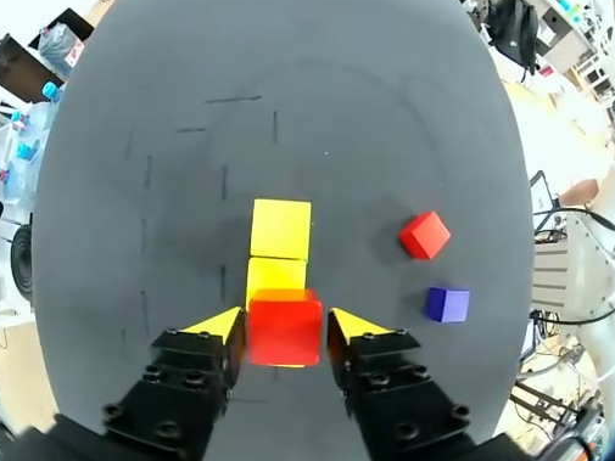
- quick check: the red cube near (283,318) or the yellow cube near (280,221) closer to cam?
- The red cube is in front.
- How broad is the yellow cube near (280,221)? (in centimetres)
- The yellow cube near (280,221): about 2.9 cm.
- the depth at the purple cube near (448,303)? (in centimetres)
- Looks like 18.1 cm.
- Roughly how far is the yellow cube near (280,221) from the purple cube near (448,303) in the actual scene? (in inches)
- It comes to 6.6 in.
